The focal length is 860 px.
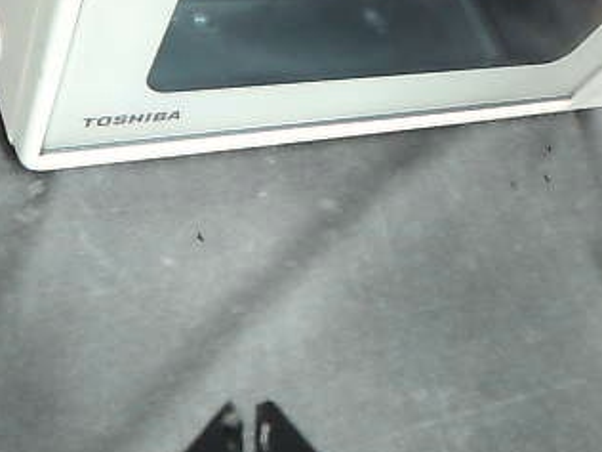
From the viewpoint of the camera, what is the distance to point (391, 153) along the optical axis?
461 millimetres

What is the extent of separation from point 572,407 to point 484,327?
0.055 metres

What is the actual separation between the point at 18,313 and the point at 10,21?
0.368 ft

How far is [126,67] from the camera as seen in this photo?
30.3 cm

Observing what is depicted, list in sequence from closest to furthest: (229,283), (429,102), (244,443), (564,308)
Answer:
1. (244,443)
2. (229,283)
3. (429,102)
4. (564,308)

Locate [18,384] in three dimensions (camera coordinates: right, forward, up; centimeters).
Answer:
(-10.7, 32.2, -6.0)

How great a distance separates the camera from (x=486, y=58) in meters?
0.430

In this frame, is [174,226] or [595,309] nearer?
[174,226]

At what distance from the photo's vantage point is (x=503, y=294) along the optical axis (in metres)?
0.442

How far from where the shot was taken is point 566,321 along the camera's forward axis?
45.1cm

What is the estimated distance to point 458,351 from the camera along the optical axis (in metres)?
0.413

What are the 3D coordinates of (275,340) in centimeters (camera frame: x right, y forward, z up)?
(-1.1, 37.6, -5.0)

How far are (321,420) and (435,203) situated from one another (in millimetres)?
143

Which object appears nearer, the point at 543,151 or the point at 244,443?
the point at 244,443

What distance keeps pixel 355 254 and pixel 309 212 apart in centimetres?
3.0

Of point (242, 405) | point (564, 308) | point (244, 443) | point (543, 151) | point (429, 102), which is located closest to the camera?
point (244, 443)

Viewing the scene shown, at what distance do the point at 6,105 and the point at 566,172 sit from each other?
32.1 cm

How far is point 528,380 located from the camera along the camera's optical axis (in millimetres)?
421

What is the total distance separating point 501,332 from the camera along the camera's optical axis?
1.409ft

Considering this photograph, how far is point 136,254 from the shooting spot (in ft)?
1.213

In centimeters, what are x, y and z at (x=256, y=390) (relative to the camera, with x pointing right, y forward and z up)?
(-1.9, 36.1, -6.8)

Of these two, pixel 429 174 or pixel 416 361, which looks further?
pixel 429 174

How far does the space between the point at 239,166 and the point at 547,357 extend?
0.178 meters
